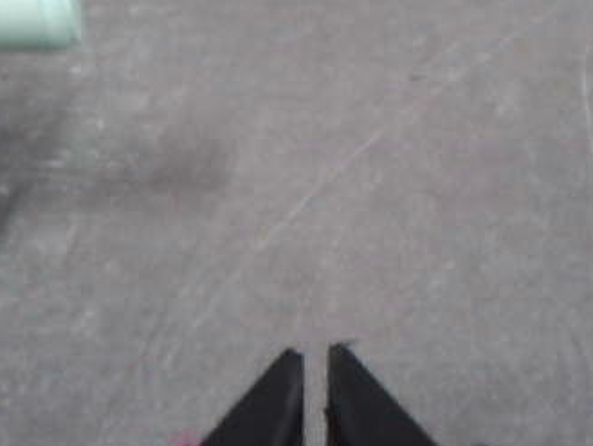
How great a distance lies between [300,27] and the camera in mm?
497

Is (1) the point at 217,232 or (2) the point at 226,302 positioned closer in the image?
(2) the point at 226,302

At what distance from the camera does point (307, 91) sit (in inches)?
17.03

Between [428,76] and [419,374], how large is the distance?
0.218 m

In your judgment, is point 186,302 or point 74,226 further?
point 74,226

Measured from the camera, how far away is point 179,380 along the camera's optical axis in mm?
273

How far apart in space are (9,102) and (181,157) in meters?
0.107

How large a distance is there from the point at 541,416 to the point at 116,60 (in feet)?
1.011

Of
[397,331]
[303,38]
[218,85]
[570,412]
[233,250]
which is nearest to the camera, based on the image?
[570,412]

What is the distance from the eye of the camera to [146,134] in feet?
1.300

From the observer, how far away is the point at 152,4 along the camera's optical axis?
0.524 m

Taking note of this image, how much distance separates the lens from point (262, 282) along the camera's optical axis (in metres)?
0.312

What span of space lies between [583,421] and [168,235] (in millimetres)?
171

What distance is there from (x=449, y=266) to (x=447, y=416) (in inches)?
2.88

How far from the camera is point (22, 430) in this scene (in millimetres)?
258

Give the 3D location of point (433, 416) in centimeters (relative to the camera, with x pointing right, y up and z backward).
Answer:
(4.4, -6.1, -26.2)

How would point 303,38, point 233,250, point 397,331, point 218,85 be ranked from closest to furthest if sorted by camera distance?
point 397,331, point 233,250, point 218,85, point 303,38

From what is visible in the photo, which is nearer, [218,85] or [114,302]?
[114,302]

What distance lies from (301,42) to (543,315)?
0.809 ft

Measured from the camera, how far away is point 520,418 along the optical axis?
262 millimetres

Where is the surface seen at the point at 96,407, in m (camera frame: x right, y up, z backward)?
(-0.064, -0.059, -0.265)

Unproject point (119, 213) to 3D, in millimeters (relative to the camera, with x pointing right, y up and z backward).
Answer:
(-75, 4, -345)

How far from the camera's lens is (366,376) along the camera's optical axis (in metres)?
0.112
